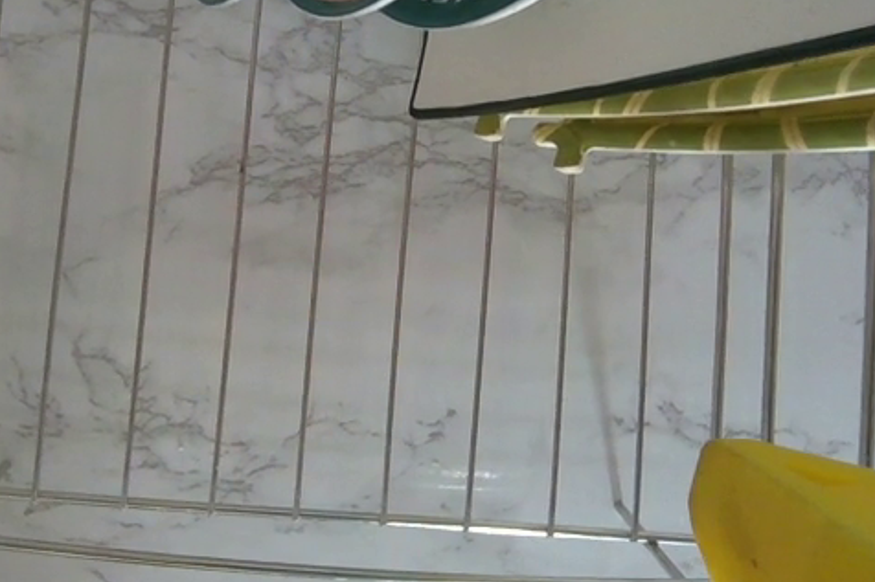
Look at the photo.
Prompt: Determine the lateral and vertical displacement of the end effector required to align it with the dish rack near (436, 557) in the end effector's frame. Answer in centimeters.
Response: right by 3.8, then down by 17.0

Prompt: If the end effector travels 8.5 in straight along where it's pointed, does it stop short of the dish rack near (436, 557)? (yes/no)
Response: no

